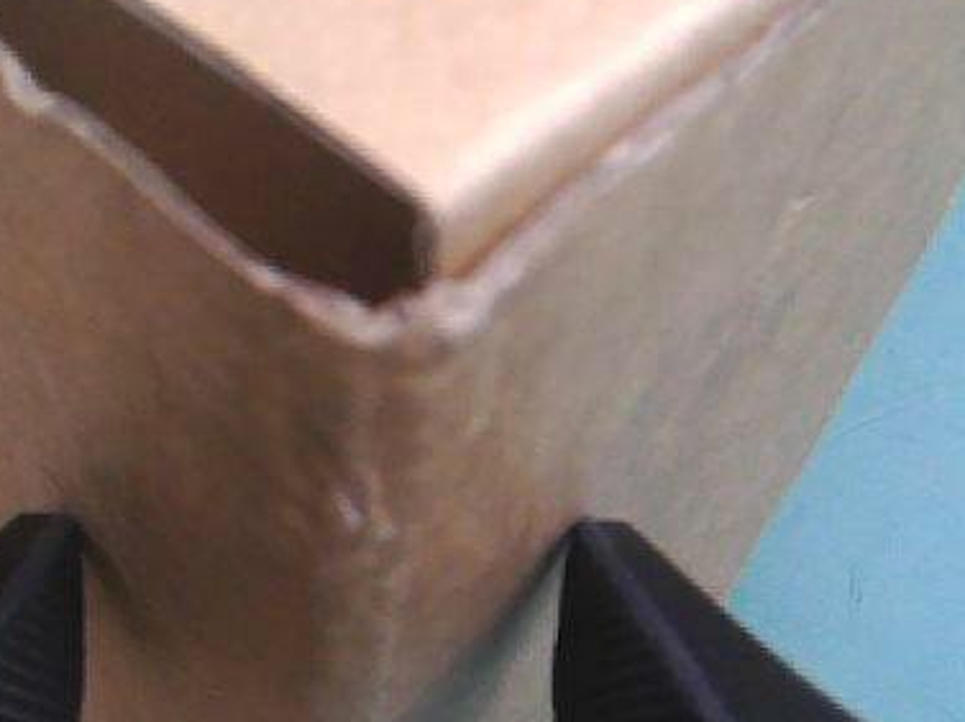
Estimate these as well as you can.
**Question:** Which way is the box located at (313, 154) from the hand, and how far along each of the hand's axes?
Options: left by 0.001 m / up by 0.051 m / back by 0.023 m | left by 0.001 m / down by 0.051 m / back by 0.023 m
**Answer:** left by 0.001 m / up by 0.051 m / back by 0.023 m

